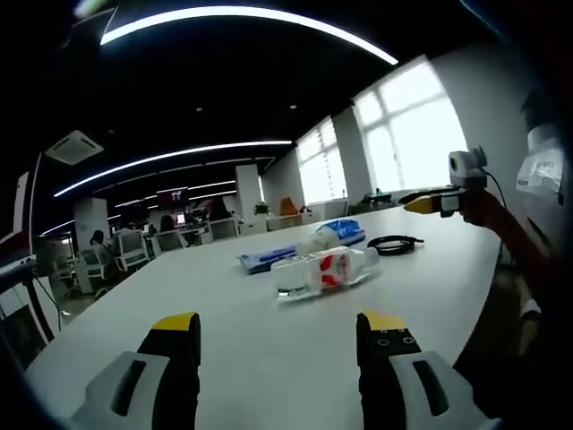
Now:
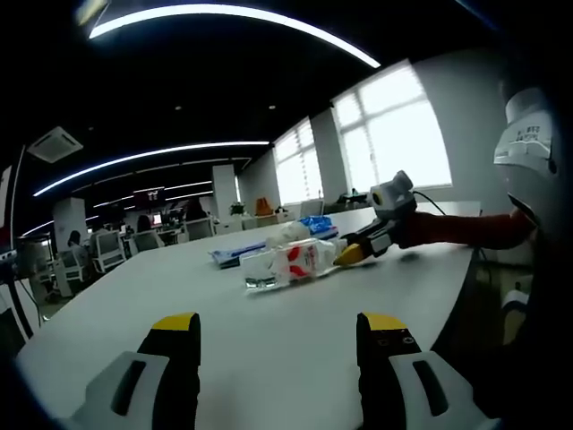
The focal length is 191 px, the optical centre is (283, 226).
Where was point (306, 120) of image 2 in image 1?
[328, 119]
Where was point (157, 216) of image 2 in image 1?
[180, 216]
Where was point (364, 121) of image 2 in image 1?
[386, 119]
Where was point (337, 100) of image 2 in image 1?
[359, 99]
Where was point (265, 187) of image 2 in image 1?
[289, 187]
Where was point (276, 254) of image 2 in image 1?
[308, 264]
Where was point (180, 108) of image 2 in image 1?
[201, 110]
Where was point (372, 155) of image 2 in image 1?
[395, 154]
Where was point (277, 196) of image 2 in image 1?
[302, 196]
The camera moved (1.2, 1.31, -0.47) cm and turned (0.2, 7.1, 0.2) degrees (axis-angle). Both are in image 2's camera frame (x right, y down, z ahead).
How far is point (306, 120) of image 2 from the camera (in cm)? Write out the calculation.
Match in image 1: (328, 119)
Lens distortion: too large to triangulate
Depth by eye ~ 355.8 cm
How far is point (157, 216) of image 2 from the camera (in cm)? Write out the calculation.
Match in image 1: (180, 216)
Lens distortion: too large to triangulate
Depth by eye ~ 278.9 cm
